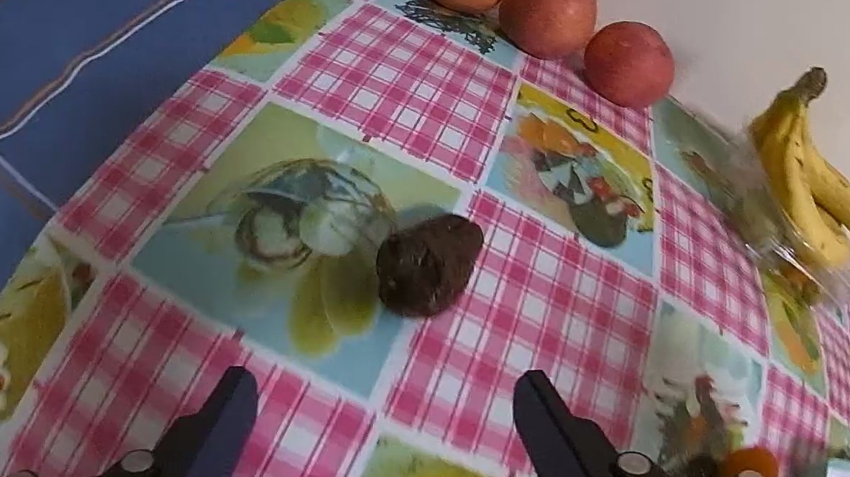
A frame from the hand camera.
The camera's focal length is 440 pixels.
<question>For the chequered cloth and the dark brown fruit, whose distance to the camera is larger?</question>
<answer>the chequered cloth</answer>
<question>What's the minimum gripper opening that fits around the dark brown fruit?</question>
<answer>3.8 cm</answer>
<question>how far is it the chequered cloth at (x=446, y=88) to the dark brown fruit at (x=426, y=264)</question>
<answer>14.4 cm</answer>
